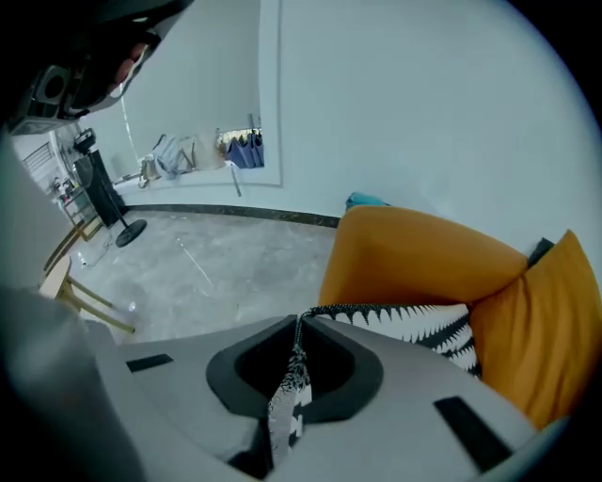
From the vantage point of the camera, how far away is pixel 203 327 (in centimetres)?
49.1

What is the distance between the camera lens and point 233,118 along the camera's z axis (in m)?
0.75

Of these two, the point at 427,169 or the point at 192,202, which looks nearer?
the point at 427,169

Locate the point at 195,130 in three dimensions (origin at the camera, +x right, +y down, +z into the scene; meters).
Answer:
(-0.857, -0.879, 0.804)

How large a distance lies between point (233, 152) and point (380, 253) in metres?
0.93

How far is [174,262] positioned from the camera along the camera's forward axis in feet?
2.36

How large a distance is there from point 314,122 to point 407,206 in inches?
30.95

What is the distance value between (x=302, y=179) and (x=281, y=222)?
35.0cm

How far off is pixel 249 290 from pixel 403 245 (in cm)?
65.6

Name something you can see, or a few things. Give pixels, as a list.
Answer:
- blanket (415, 326)
- cushion (546, 329)

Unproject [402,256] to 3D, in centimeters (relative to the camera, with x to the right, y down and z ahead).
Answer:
(14.3, 2.3, 17.9)

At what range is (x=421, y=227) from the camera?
17.7 centimetres

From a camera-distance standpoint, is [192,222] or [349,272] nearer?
[349,272]

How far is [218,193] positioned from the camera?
38.43 inches

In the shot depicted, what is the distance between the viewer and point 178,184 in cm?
92.5

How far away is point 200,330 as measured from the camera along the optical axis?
477 mm

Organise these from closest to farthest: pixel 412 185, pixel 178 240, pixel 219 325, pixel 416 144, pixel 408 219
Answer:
pixel 408 219 → pixel 219 325 → pixel 416 144 → pixel 412 185 → pixel 178 240

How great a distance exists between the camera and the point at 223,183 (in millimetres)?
918
